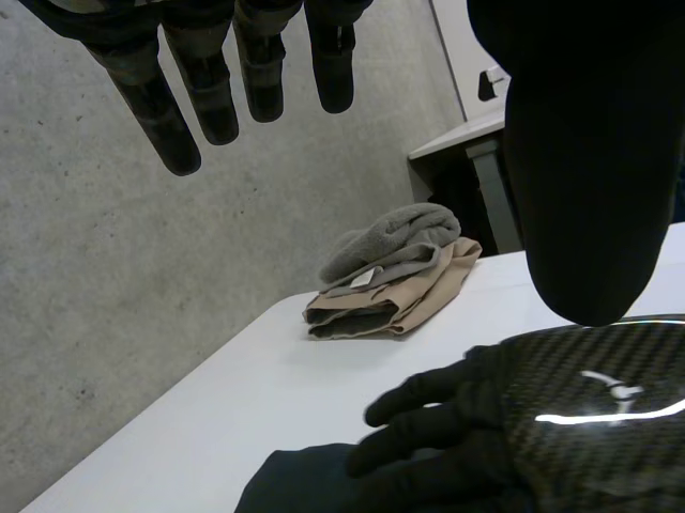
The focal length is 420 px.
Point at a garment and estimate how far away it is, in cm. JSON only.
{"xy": [402, 243], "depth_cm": 58.1}
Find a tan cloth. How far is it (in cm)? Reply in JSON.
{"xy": [393, 309], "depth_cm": 54.1}
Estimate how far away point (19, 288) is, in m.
0.542
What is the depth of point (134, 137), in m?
0.717
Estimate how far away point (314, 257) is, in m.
1.081
